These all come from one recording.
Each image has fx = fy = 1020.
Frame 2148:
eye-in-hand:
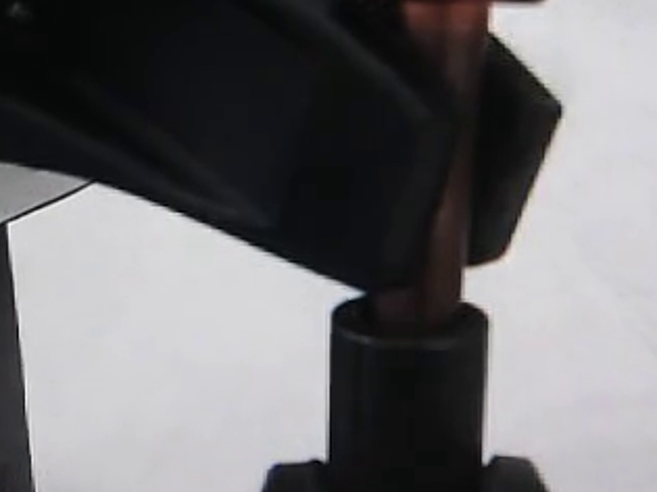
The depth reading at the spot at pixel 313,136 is 9.4 cm.
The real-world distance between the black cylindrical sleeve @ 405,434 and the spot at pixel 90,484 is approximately 46.2 cm.
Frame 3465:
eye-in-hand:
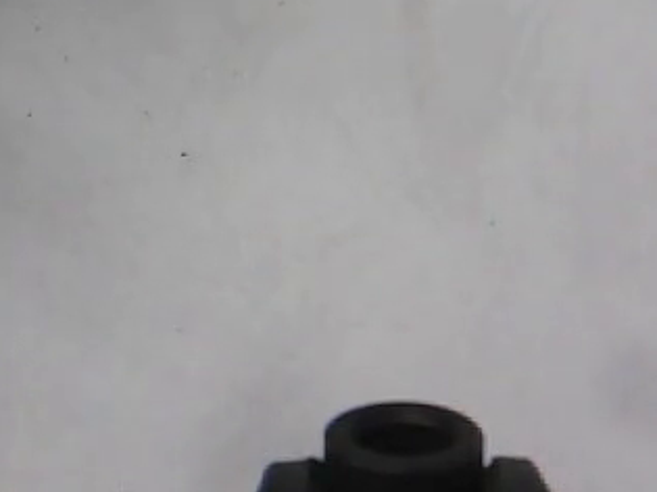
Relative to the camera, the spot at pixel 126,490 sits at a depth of 31.9 cm.
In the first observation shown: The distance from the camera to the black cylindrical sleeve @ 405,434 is 10.6 cm.
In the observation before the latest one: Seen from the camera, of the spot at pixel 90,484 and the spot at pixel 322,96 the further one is the spot at pixel 90,484.
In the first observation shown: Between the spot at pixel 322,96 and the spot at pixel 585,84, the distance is 55.3 cm.
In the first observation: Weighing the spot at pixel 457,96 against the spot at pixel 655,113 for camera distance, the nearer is the spot at pixel 457,96.
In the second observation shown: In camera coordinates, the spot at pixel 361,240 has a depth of 31.7 cm.
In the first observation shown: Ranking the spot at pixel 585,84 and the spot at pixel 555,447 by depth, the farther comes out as the spot at pixel 585,84.
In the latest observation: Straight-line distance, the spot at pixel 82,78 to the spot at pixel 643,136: 17.9 cm.
